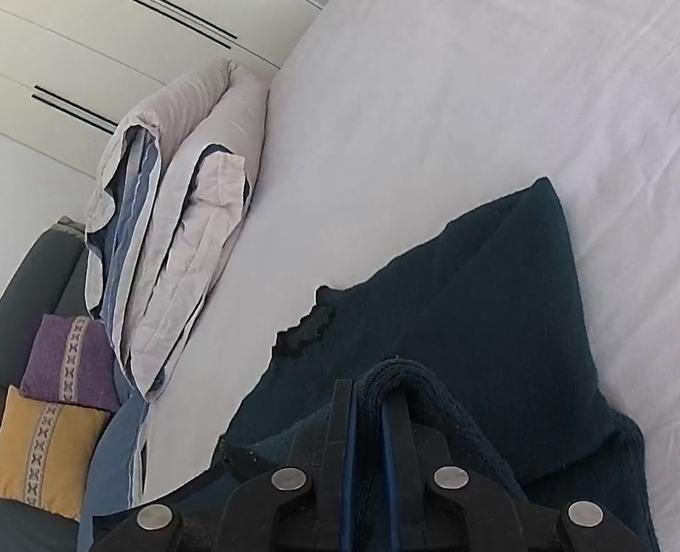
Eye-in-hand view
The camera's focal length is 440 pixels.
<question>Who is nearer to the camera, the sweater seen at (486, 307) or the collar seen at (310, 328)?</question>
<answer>the sweater</answer>
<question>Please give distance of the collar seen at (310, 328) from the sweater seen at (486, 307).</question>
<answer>roughly 23cm</answer>
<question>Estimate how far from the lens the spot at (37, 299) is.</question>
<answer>roughly 157cm</answer>
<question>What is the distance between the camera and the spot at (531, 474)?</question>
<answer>roughly 18cm</answer>
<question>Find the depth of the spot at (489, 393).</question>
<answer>roughly 22cm</answer>
